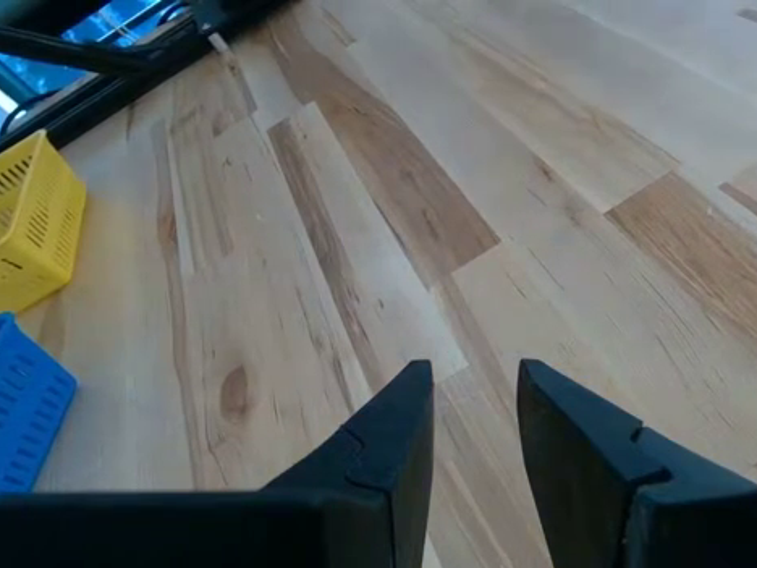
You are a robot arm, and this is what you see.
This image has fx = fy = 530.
In the left-right direction, the yellow basket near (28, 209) is displaced from the claw by 29.6cm left.
Only counting the approach direction, the yellow basket is forward of the fingertip plane by 27.0cm.
